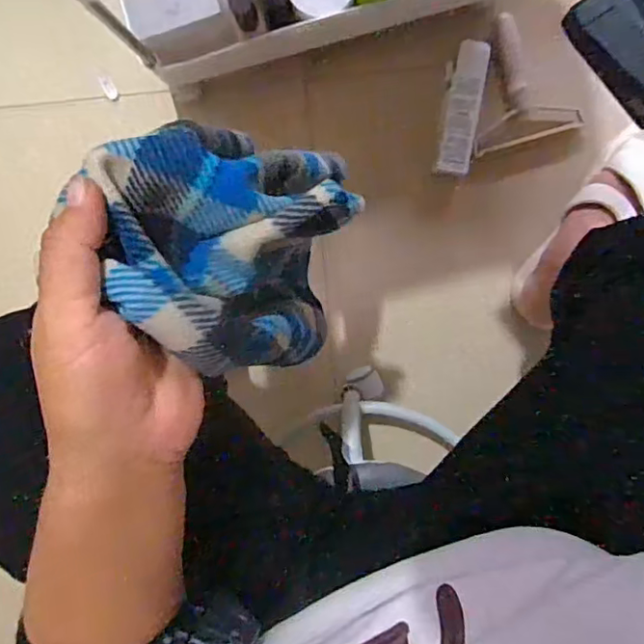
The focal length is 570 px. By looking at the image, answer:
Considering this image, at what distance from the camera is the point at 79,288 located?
0.726ft

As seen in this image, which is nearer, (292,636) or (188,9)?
(292,636)

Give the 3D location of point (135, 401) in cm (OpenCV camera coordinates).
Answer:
(-7.6, 3.3, 23.4)

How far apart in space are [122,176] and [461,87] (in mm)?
543

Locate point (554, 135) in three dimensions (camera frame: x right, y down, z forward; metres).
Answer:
(0.292, -0.234, 0.718)

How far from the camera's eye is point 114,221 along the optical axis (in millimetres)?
241

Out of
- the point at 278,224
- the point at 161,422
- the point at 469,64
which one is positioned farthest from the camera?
the point at 469,64

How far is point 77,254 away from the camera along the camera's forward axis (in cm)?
22.3

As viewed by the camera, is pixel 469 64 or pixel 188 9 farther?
pixel 469 64

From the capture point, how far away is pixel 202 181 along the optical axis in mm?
253

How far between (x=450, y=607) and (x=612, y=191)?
550 millimetres

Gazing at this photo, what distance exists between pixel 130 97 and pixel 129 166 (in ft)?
1.81

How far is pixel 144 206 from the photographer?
0.26 meters

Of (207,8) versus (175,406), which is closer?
(175,406)

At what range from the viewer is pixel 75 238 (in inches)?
8.77

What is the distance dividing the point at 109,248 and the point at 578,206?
1.923ft

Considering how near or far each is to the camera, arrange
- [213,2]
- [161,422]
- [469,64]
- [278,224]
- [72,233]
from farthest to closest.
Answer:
[469,64]
[213,2]
[278,224]
[161,422]
[72,233]

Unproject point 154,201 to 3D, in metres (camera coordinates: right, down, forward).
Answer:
(-0.076, -0.055, 0.261)

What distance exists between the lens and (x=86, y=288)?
0.22 metres

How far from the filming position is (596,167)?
2.311ft

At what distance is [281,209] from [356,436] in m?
0.41

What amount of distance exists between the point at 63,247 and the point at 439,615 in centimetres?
23.2

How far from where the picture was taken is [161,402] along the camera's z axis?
24.9cm
